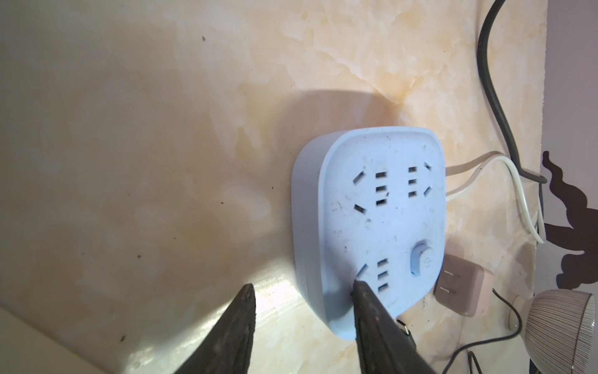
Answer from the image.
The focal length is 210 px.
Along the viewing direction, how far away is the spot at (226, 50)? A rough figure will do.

9cm.

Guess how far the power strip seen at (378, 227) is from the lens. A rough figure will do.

11cm.

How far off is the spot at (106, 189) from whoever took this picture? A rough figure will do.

8cm.

